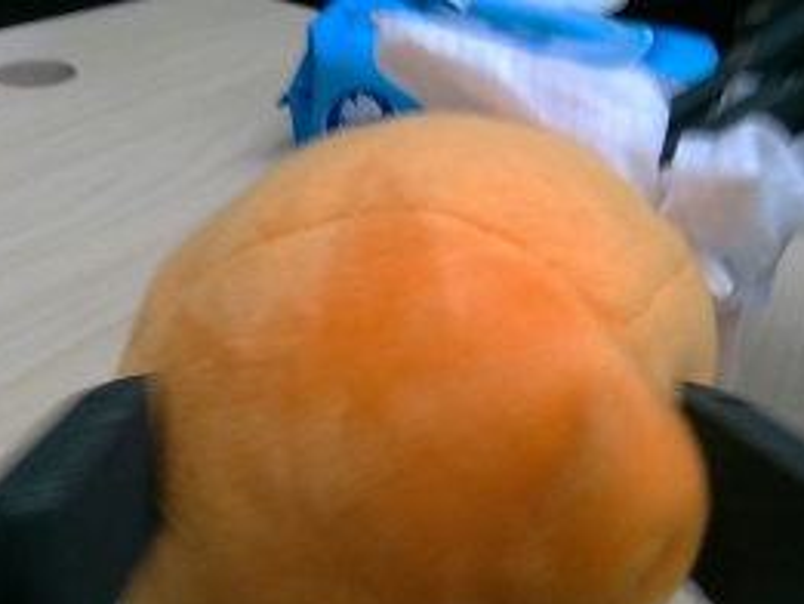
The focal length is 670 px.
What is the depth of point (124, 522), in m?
0.074
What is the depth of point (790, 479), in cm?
6.7
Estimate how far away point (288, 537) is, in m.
0.076
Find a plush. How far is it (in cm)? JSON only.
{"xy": [414, 417], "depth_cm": 7.1}
